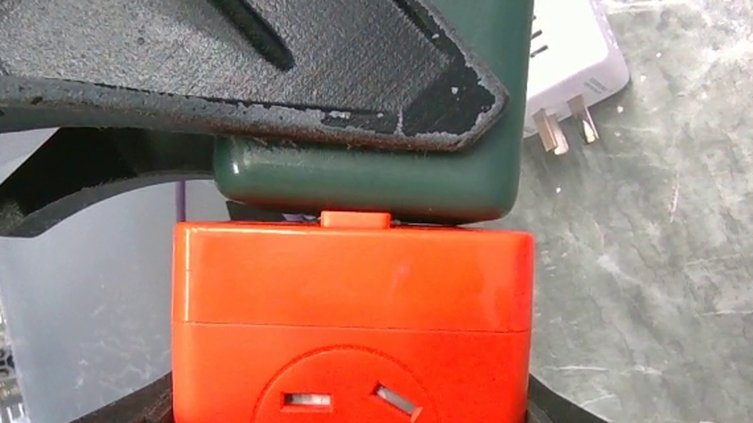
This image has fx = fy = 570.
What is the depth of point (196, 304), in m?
0.090
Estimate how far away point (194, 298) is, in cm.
9.0
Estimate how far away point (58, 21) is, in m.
0.079
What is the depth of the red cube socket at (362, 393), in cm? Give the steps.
Physical size ~ 5.6 cm
Edge pixels: (175, 387), (526, 399)
Size in the image = sqrt((526 - 175)**2 + (399 - 387)**2) = 351 px
Depth = focal length * physical size / size in the image = 570 * 5.6 / 351 = 9.1 cm
